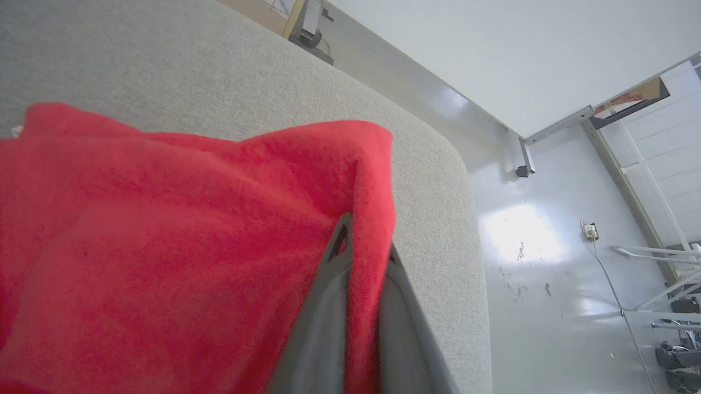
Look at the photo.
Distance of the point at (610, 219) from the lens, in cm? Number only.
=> 202.7
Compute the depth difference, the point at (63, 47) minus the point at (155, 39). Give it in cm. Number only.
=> -4.1
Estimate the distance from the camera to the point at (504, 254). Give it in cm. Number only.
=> 108.2
